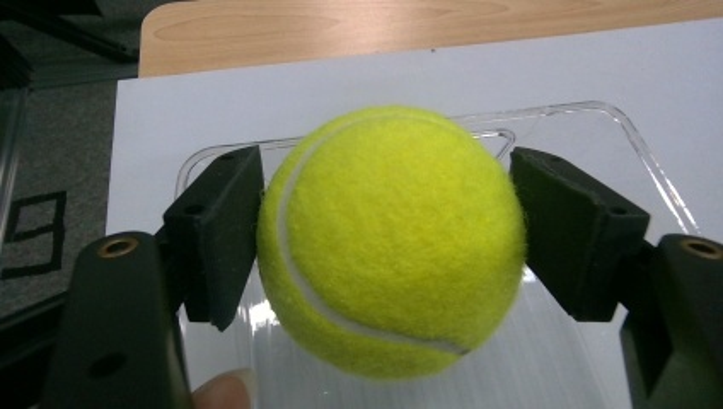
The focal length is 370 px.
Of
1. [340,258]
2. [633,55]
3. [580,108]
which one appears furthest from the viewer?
[633,55]

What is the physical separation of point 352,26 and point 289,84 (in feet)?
0.309

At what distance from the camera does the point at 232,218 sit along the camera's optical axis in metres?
0.084

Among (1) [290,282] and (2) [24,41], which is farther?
(2) [24,41]

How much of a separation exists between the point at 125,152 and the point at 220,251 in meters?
0.172

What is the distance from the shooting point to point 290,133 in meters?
0.219

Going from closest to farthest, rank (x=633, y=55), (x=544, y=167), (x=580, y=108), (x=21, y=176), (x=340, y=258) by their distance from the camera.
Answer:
(x=340, y=258) → (x=544, y=167) → (x=580, y=108) → (x=633, y=55) → (x=21, y=176)

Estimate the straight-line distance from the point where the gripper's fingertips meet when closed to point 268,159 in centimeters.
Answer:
3.7

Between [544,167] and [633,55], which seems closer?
[544,167]

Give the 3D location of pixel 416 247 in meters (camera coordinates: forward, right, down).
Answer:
(0.061, 0.009, 0.007)

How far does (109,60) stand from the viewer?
1099 millimetres

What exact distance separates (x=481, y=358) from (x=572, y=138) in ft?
0.347

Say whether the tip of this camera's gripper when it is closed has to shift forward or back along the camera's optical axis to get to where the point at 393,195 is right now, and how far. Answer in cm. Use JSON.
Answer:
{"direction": "back", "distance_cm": 4.5}

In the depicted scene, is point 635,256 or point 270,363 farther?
point 270,363

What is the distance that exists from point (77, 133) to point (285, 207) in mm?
1201

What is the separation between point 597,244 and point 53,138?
49.71 inches

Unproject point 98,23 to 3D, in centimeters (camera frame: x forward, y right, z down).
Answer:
(118.9, -85.4, -59.0)

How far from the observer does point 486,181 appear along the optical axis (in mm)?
70

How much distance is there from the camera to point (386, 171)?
6.4 centimetres

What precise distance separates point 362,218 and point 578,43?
0.284 metres

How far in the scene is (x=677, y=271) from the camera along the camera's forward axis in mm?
63

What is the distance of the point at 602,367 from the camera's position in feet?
0.551

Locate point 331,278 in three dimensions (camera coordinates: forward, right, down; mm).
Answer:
(62, -5, 12)

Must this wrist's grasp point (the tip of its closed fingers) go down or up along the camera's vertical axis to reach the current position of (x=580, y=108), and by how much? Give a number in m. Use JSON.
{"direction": "up", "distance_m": 0.031}

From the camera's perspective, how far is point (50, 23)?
94.7cm

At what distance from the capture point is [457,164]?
0.222 feet

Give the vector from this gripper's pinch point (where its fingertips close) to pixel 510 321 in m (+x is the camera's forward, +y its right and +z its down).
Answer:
(0.069, 0.067, 0.061)
